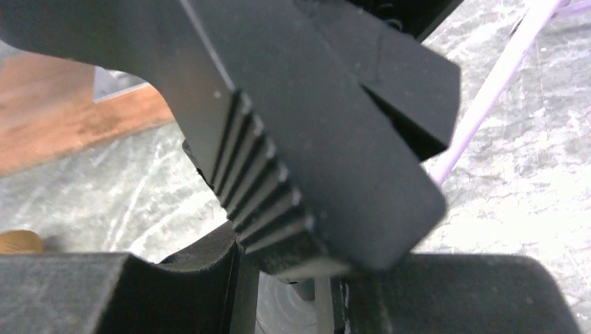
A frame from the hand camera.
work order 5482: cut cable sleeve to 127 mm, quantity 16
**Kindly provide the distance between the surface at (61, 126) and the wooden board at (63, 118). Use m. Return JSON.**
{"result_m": 0.013}

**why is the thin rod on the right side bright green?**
it's not green, it's pale purple

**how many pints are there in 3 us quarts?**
there are 6 us pints in 3 us quarts.

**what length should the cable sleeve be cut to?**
the cable sleeve should be cut to 127 mm.

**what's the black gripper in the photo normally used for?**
it's used for grabbing and holding things.

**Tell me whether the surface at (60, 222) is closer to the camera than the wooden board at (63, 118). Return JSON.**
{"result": true}

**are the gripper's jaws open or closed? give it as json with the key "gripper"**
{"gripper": "open"}

